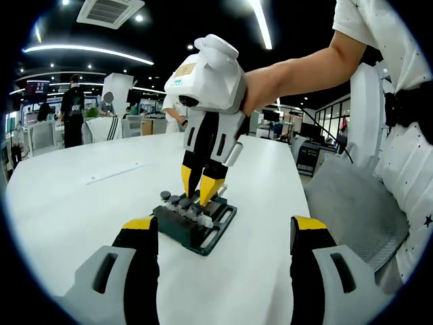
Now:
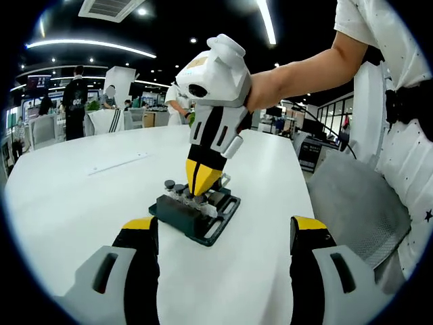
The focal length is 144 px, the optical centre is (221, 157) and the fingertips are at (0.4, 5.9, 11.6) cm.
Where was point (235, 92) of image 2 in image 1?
[228, 100]
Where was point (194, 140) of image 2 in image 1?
[188, 146]
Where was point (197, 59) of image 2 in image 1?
[185, 66]
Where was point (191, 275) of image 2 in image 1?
[188, 285]
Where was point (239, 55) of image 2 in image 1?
[231, 59]
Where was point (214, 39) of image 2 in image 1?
[202, 41]
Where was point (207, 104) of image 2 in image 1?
[200, 109]
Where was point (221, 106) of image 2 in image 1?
[216, 112]
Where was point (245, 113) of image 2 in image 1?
[243, 119]
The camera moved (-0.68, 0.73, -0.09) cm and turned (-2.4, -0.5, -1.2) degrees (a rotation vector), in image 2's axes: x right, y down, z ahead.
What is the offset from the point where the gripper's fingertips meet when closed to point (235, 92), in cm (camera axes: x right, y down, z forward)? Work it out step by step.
In image 1: (228, 100)
Lens distortion: small
Corrected for the turn = (228, 100) rotated by (2.4, 0.5, 1.2) degrees = (231, 93)
Disparity in x = 231 - 235 = -4 px, too small to triangulate
Depth by eye ≈ 14.5 cm
Right of the camera ≈ 1.5 cm
Down from the camera ≈ -7.1 cm
Offset = (right, down, depth) - fingertips = (1.5, -7.1, 14.5) - (0.4, 5.9, 11.6) = (1.1, -13.0, 2.9) cm
Between the fingers? no
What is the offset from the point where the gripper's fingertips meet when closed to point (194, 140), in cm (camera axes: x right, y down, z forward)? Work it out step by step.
In image 1: (188, 146)
Lens distortion: small
Corrected for the turn = (188, 146) rotated by (2.4, 0.5, 1.2) degrees = (189, 139)
Disparity in x = 189 - 194 = -5 px, too small to triangulate
Depth by eye ≈ 20.1 cm
Right of the camera = (x - centre x) · depth / focal length = (194 - 221) · 20.1 / 144 = -3.8 cm
Down from the camera = (y - centre y) · depth / focal length = (140 - 157) · 20.1 / 144 = -2.4 cm
Offset = (right, down, depth) - fingertips = (-3.8, -2.4, 20.1) - (0.4, 5.9, 11.6) = (-4.2, -8.3, 8.5) cm
Between the fingers? no
